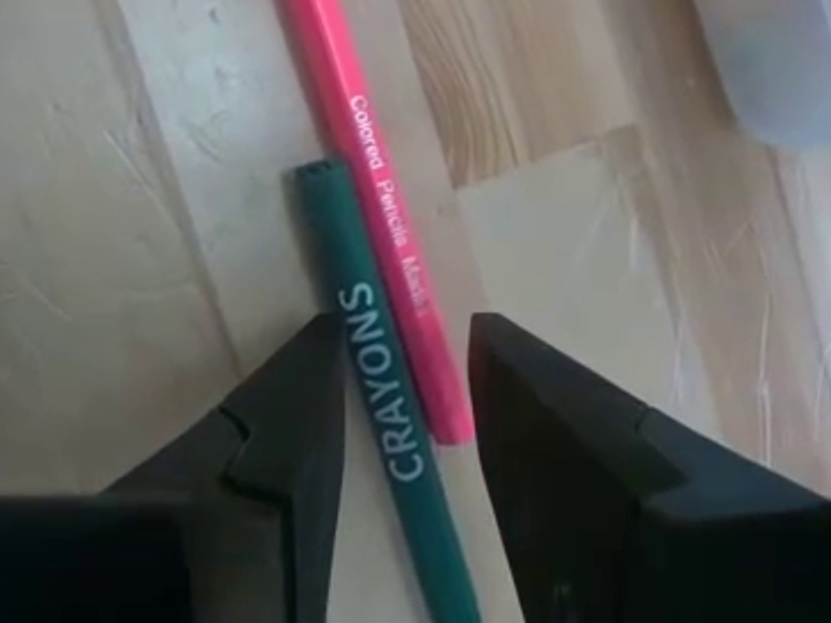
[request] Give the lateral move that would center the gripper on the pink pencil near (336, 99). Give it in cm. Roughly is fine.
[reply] left: 1
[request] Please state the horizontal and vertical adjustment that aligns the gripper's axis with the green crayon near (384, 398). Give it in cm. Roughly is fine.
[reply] left: 0, down: 1
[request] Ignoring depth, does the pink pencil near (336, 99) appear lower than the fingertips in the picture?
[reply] no
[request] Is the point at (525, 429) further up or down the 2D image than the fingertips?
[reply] down
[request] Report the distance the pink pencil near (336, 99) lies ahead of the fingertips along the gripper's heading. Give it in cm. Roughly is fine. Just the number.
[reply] 2
